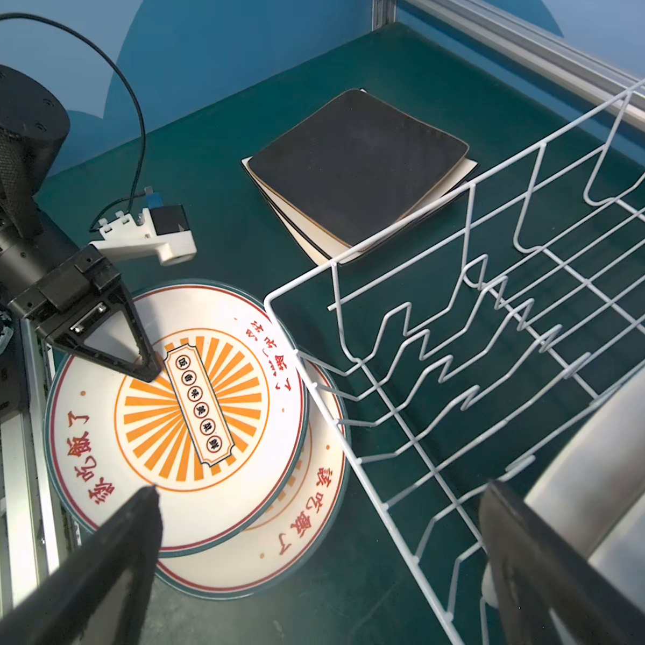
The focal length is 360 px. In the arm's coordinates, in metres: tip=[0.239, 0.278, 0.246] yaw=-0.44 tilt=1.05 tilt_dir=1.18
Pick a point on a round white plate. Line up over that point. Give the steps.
Round white plate: pixel (125, 441)
Where the gripper would land: (334, 531)
Error right in the picture ≈ -0.161 m
Error up in the picture ≈ 0.056 m
Picture right, in the arm's axes = (cos(yaw), sin(yaw)) = (cos(-0.44), sin(-0.44)) = (0.905, -0.426)
Picture up, in the arm's axes = (-sin(yaw), cos(yaw)) = (0.426, 0.905)
Move = error right × picture right + error up × picture up = -0.161 × (0.905, -0.426) + 0.056 × (0.426, 0.905) = (-0.122, 0.119) m
Goal = tip + move = (0.239, 0.278) + (-0.122, 0.119) = (0.117, 0.397) m
Length of the move = √((-0.122)² + 0.119²) = 0.170 m
Already lined up (within 0.02 m)? 0.170 ≥ 0.02, so no
